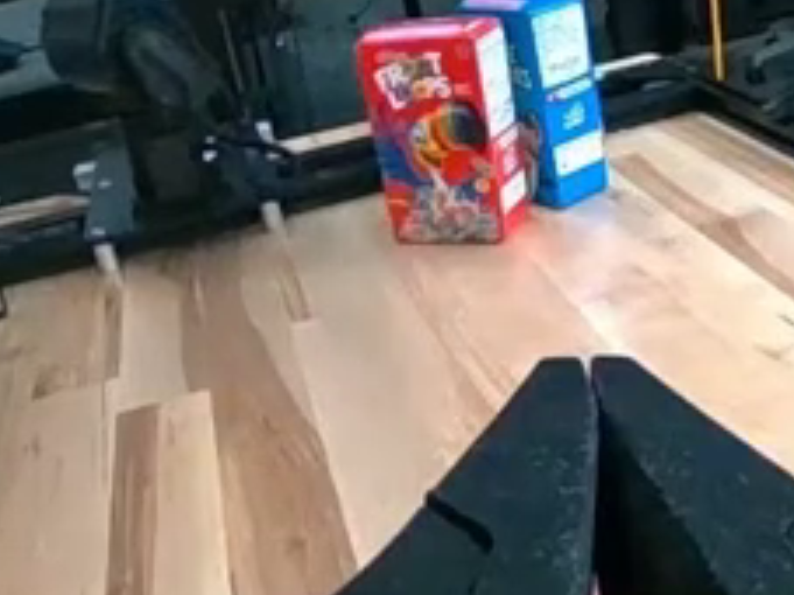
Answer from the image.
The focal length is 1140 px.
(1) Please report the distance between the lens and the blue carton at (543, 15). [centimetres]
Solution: About 65.1 centimeters.
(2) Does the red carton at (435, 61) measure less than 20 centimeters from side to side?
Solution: yep
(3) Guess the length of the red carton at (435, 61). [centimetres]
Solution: It measures roughly 12.8 centimeters.
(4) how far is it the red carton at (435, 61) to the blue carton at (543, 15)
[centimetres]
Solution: Best guess: 7.1 centimeters.
